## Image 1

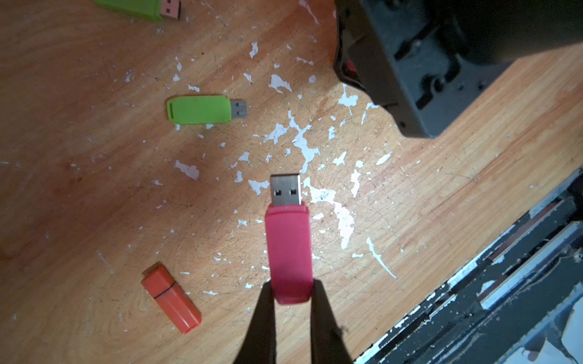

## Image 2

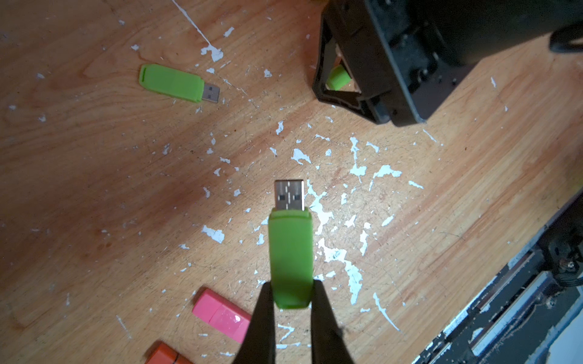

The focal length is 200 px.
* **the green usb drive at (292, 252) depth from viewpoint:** 0.083 metres.
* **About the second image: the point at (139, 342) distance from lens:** 0.160 metres.
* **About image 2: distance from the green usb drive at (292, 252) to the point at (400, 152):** 0.172 metres.
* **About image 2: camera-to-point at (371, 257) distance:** 0.202 metres.
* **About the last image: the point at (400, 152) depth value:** 0.207 metres.
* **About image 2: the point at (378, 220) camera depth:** 0.203 metres.
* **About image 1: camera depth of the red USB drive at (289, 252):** 0.083 metres.
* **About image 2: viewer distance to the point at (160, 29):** 0.156 metres.
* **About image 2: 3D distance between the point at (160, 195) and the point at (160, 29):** 0.119 metres.
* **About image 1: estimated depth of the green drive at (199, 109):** 0.148 metres.
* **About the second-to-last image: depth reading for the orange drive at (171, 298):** 0.161 metres.
